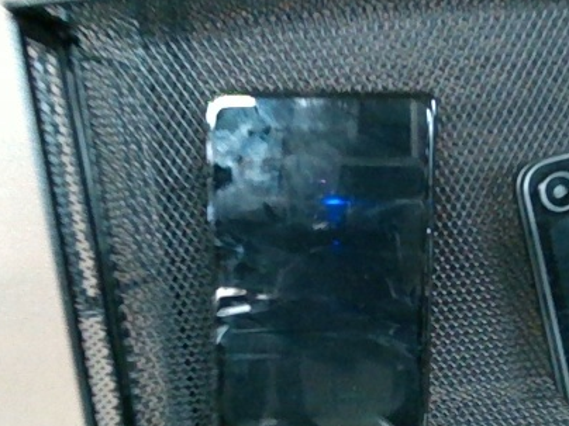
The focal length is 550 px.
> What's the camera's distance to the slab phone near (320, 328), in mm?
Approx. 171 mm.
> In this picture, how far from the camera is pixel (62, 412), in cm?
Approx. 33.7 cm.
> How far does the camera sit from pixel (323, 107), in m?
Approx. 0.166 m.
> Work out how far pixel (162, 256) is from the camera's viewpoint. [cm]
Approx. 23.2 cm.
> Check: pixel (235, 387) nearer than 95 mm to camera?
No.
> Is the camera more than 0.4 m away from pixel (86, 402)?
No.
